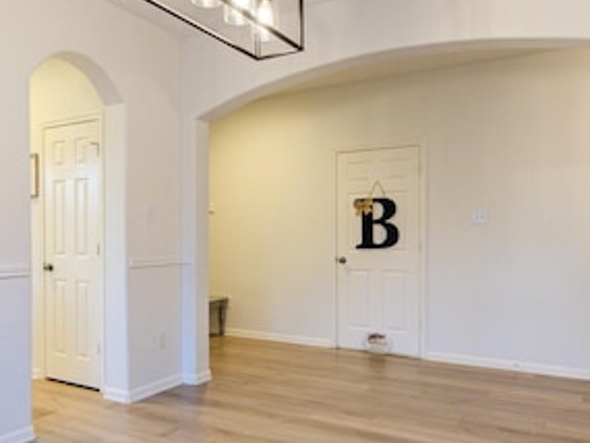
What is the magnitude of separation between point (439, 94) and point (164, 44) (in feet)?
8.81

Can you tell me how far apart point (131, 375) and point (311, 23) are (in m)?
2.71

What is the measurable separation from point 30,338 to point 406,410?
8.09 feet

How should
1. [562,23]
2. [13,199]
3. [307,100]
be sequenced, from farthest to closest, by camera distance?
1. [307,100]
2. [562,23]
3. [13,199]

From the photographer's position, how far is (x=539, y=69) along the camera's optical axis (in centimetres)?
526

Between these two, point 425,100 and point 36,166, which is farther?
point 425,100

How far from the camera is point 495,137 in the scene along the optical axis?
5407 mm

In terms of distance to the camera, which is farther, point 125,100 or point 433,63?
point 433,63

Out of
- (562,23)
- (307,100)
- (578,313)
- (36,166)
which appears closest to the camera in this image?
(562,23)

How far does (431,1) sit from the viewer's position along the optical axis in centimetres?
366

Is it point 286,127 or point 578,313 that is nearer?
point 578,313

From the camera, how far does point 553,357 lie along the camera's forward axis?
5.13m

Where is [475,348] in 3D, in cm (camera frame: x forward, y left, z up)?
(540, -152, -114)

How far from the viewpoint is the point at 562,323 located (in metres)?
5.11

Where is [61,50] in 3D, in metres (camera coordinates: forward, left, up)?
(3.21, 1.41, 1.03)

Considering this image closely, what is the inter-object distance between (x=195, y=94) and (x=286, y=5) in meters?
0.90

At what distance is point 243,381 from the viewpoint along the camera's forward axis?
14.6 feet

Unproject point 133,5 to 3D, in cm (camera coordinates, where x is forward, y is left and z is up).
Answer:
(368, 110, 144)

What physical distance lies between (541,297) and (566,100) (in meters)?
1.62

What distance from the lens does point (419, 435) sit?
11.2ft

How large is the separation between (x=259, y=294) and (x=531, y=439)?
135 inches

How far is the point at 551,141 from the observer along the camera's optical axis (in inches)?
205

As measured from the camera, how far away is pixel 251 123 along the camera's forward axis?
6.47 metres
